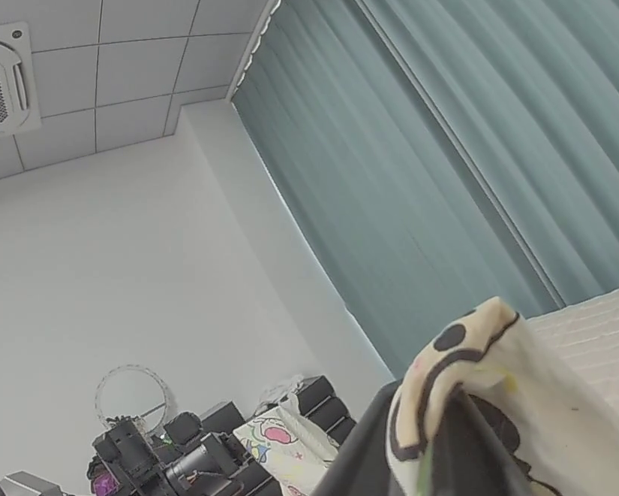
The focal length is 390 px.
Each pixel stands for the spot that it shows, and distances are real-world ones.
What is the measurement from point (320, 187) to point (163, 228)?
132.9 cm

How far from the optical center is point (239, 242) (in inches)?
122.65

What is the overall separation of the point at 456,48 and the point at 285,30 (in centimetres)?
141.7

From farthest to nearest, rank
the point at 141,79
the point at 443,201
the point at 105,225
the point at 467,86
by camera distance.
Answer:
the point at 105,225 > the point at 141,79 > the point at 443,201 > the point at 467,86

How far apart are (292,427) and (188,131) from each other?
3.189 meters

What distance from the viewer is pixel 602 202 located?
1.310 m

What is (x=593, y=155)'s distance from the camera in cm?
126.5

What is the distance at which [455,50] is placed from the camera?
1574 mm

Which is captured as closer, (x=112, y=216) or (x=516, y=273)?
(x=516, y=273)

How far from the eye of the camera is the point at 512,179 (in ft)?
5.299

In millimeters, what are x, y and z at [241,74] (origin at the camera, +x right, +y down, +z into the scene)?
(-622, -1434, 3132)

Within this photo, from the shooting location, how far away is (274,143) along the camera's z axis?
3106 mm

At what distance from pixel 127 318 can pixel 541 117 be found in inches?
115.21

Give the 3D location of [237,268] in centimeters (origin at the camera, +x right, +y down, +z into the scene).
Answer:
(-58.7, 17.2, 324.6)

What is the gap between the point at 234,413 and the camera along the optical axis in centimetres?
254.6

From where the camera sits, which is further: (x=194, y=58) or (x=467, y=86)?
(x=194, y=58)

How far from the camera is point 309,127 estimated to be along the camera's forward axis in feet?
8.742

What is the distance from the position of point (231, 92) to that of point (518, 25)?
261.1 centimetres

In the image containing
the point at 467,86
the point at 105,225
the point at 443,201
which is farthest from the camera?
the point at 105,225

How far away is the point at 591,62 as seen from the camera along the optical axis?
112.1 cm

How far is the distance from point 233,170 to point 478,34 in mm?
2243

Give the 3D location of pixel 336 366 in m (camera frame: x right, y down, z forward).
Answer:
(0.181, 0.892, 2.941)

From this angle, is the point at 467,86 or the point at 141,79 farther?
the point at 141,79
